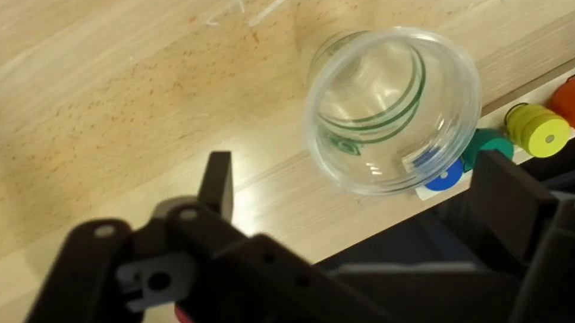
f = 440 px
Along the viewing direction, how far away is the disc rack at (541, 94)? 36.6 centimetres
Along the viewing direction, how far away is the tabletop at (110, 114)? 32.1 centimetres
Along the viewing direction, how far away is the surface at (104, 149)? 33.5 centimetres
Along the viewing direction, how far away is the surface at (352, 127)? 35.4 centimetres
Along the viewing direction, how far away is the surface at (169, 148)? 34.4 centimetres
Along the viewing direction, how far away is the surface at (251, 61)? 31.9 centimetres
